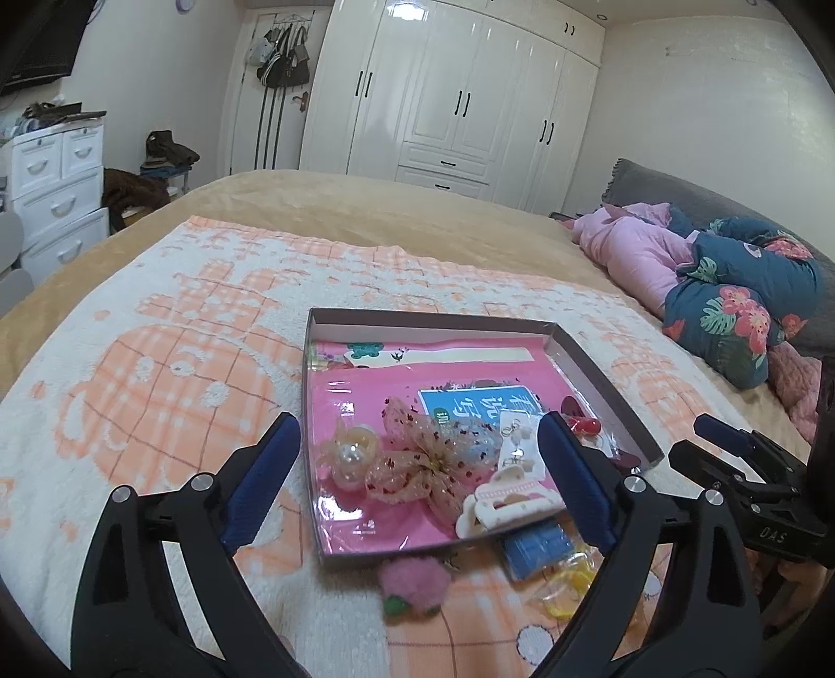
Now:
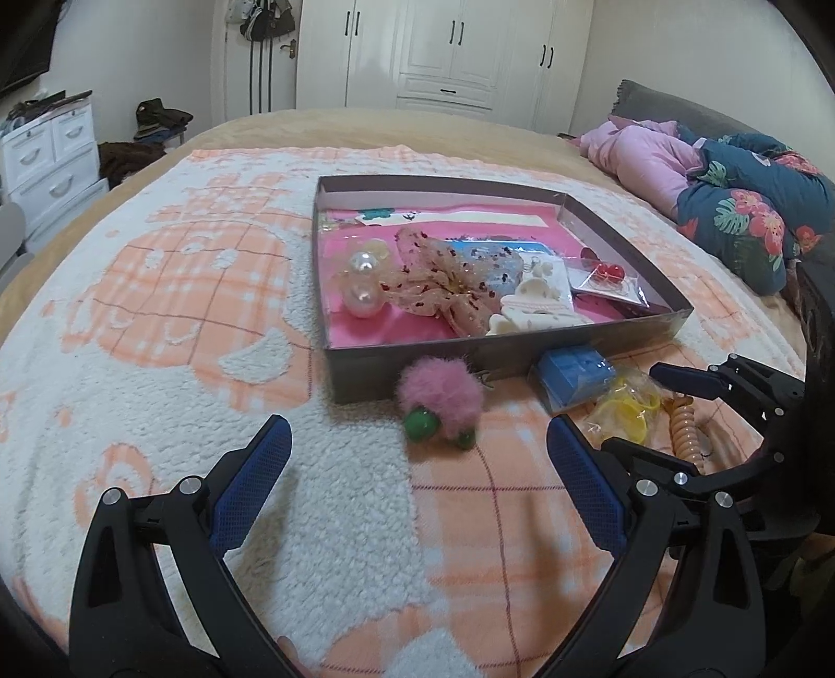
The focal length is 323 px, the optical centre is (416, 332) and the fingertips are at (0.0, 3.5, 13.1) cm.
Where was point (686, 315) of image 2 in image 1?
[656, 463]
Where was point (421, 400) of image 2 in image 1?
[398, 594]
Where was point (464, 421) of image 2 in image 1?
[432, 606]
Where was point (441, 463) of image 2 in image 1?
[412, 626]
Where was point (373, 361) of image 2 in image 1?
[359, 557]
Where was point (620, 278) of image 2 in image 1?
[596, 433]
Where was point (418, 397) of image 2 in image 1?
[396, 591]
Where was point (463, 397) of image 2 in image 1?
[432, 594]
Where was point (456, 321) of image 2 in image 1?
[434, 502]
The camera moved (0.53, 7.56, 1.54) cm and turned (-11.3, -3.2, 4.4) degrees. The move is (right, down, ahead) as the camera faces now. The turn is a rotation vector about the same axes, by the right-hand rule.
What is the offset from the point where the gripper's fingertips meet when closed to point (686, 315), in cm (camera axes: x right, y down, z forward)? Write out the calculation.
In image 1: (656, 463)
Lens distortion: too large to triangulate
Depth ~ 20.6 cm
Right of the camera ~ 23.3 cm
Down from the camera ~ -1.5 cm
Offset = (right, down, depth) - fingertips = (23.3, -1.5, 20.6) - (0.0, 3.5, 13.1) = (23.3, -5.0, 7.5) cm
Between the fingers? no
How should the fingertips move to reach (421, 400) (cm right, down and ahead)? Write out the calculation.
In image 1: (398, 594)
Lens distortion: too large to triangulate
Depth ~ 12.8 cm
Right of the camera = (x - centre x) * depth / focal length = (421 - 416) * 12.8 / 323 = 0.2 cm
Down from the camera = (y - centre y) * depth / focal length = (400 - 332) * 12.8 / 323 = 2.7 cm
Offset = (right, down, depth) - fingertips = (0.2, 2.7, 12.8) - (0.0, 3.5, 13.1) = (0.2, -0.8, -0.3) cm
Between the fingers? yes
